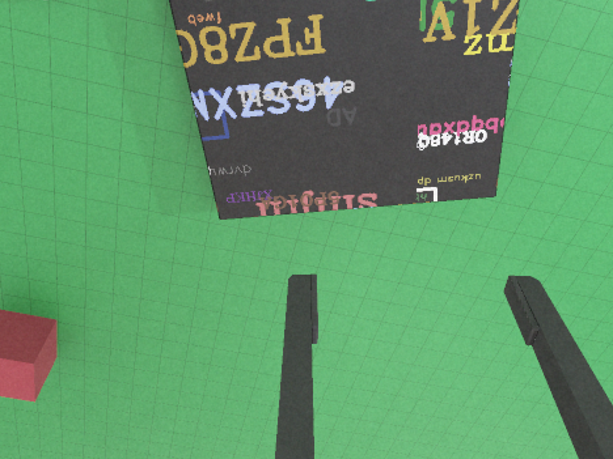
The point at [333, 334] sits 29.0 centimeters from the camera.
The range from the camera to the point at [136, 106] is 21.6 centimeters.
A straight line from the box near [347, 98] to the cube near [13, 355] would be 20.2 centimeters long.
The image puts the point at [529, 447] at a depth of 35.0 centimeters.
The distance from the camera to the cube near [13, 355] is 26.0 centimeters.
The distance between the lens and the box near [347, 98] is 19.2 centimeters.
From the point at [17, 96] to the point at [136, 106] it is 4.7 centimeters.
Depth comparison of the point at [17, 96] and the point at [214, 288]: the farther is the point at [214, 288].
